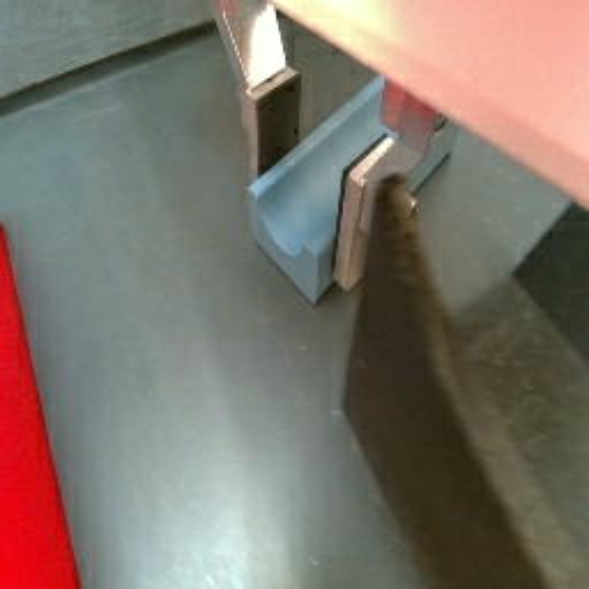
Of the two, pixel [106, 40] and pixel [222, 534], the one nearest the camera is pixel [222, 534].
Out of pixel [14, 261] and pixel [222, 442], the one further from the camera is pixel [14, 261].
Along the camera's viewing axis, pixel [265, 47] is 5 in out.
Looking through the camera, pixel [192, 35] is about 9 in away.
